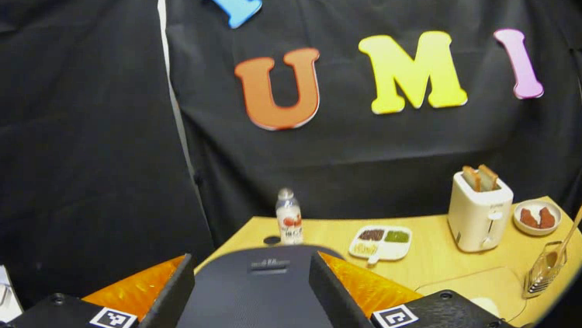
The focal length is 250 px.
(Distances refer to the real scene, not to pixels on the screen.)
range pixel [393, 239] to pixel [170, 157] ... 0.883 meters.
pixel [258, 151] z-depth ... 0.871 meters.
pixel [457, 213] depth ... 0.498 meters.
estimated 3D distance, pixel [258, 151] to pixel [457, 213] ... 0.674 meters.
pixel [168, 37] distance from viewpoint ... 0.852 meters.
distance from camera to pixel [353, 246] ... 0.591 meters.
